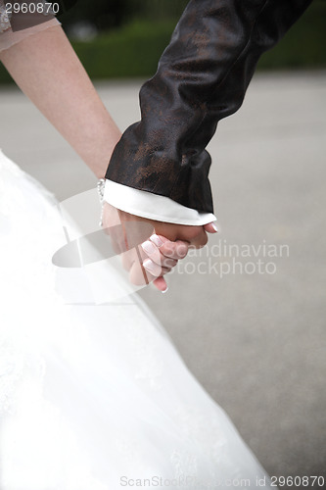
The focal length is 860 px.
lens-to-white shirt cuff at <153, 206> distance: 36.6 inches
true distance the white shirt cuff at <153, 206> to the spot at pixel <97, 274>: 6.7 inches
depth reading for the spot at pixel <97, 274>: 41.9 inches
